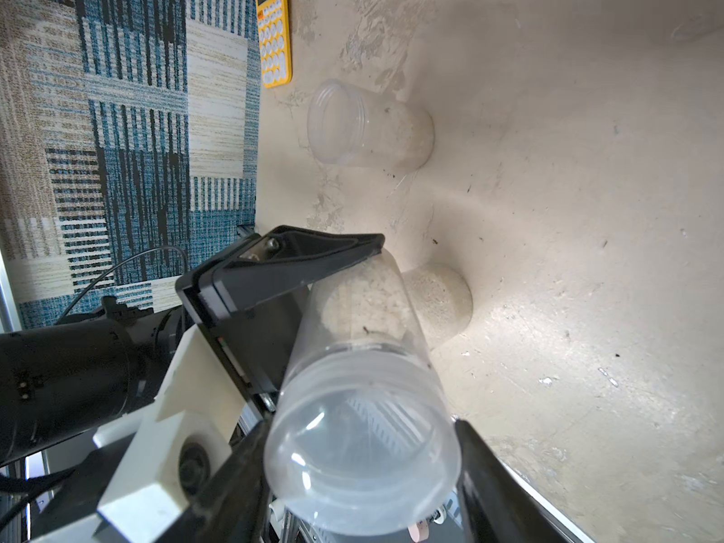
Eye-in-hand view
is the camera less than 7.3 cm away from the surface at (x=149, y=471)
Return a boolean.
false
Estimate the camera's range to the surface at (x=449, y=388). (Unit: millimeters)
approx. 369 mm
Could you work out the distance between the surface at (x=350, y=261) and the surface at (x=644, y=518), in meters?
approx. 0.324 m
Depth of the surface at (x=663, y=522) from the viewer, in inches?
approx. 9.5 in
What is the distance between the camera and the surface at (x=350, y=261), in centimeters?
approx. 15.1 cm
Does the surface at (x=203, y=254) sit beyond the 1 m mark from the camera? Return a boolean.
false
